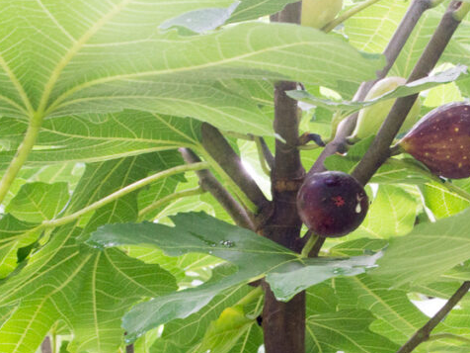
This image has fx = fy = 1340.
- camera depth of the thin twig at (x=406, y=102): 75.8 cm.
